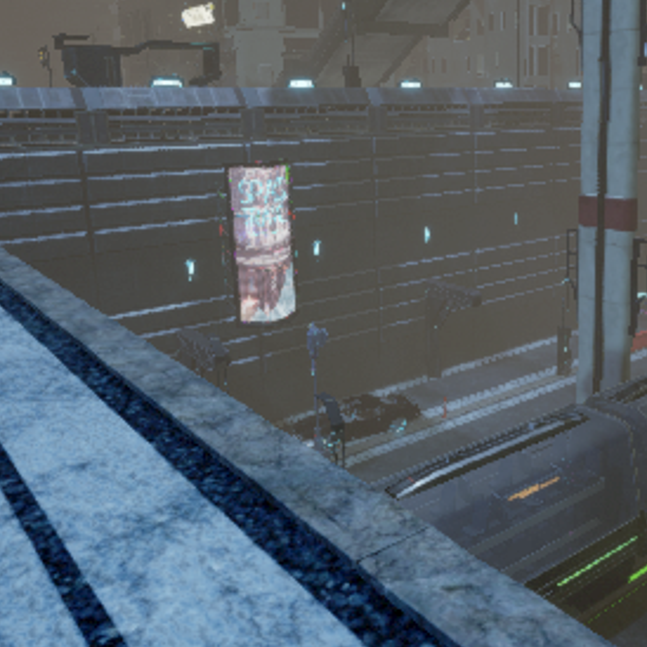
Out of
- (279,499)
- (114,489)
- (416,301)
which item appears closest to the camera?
(279,499)

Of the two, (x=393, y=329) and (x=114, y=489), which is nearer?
(x=114, y=489)

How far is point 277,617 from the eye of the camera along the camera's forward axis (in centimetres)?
208

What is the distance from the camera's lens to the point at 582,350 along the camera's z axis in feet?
86.6

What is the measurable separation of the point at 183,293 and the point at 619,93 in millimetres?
18048

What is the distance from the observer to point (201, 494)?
279 cm

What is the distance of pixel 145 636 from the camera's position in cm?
205

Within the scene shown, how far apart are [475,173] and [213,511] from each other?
119 feet

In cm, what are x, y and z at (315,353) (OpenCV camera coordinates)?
(-7, 102, 2864)

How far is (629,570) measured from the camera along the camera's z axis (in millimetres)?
20420

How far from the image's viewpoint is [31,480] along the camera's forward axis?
2.97 meters

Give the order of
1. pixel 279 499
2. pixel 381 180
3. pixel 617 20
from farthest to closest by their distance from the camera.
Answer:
pixel 381 180 → pixel 617 20 → pixel 279 499

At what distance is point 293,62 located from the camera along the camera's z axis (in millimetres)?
41787

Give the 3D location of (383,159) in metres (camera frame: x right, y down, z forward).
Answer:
(2.90, -7.51, 34.06)

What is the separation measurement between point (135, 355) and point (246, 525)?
6.13 ft

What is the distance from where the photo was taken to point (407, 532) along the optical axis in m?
2.31

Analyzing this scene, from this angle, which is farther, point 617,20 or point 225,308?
point 225,308

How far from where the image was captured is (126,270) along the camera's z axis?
97.8ft

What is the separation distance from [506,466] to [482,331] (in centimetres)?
2077

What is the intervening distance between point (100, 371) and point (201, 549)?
1921mm

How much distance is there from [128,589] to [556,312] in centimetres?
4260

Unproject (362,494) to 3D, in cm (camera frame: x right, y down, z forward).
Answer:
(15, 56, 256)

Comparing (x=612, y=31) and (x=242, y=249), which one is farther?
(x=242, y=249)
